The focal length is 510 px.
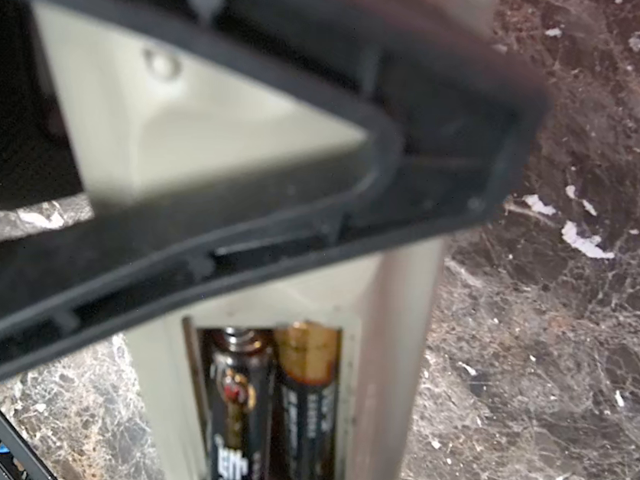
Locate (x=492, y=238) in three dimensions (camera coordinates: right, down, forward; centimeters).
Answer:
(6.8, -0.1, 22.8)

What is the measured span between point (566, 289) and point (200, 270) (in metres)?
0.207

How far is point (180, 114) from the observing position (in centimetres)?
5.1

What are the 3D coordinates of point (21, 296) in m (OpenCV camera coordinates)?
(-0.031, 0.006, 0.049)

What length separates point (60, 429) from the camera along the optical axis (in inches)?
9.42

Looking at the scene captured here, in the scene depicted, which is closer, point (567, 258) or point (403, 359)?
point (403, 359)

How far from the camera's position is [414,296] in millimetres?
75

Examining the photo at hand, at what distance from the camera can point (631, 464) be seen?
236 millimetres

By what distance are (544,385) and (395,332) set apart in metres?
0.180

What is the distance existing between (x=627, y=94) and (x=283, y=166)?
0.211 metres

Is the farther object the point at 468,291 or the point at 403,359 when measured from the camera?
the point at 468,291

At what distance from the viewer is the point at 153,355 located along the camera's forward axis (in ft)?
0.252

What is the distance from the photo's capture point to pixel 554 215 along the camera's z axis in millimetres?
226

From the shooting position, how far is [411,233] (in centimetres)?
5.5

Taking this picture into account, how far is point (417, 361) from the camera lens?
8.5 cm

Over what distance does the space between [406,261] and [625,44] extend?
196mm

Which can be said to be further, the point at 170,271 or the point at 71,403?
the point at 71,403

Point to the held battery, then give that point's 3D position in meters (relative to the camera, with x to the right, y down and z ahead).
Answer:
[237,439], at (-0.013, 0.029, 0.080)

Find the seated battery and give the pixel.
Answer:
(310, 408)
